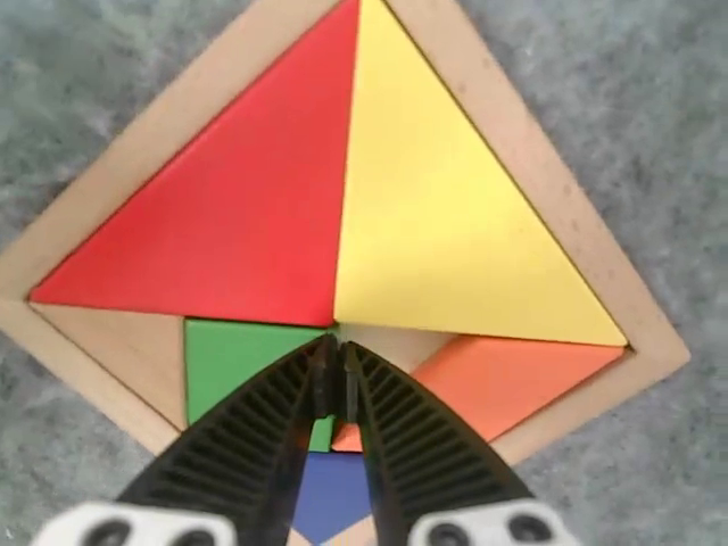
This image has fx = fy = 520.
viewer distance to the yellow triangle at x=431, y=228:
11.6 centimetres
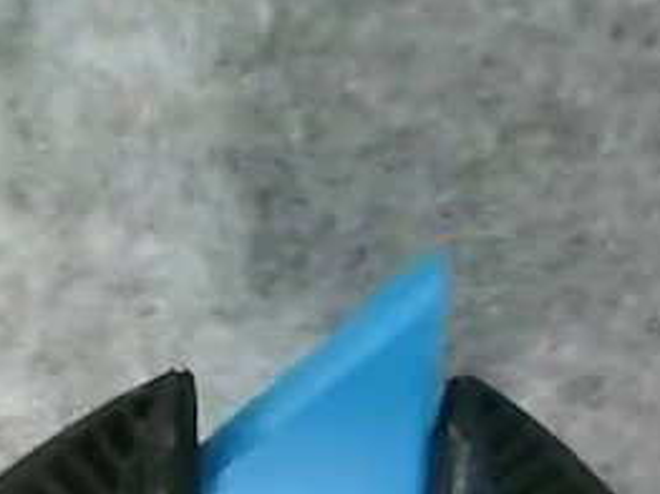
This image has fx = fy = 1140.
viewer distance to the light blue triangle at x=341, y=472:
12.4 centimetres
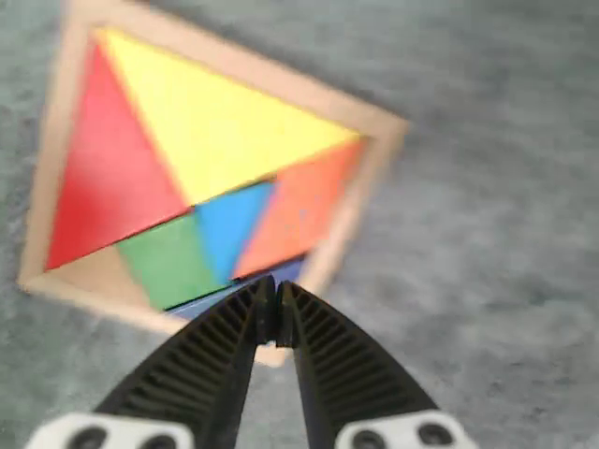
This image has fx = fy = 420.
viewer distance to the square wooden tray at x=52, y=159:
17.4 centimetres
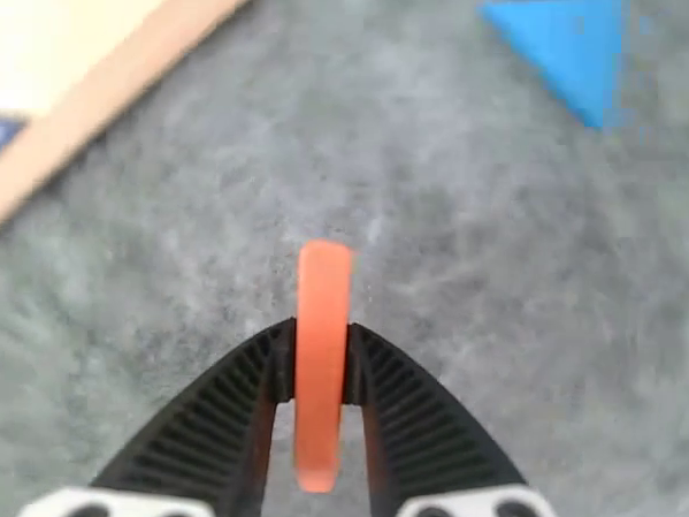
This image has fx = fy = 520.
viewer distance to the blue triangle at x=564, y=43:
13.5 centimetres
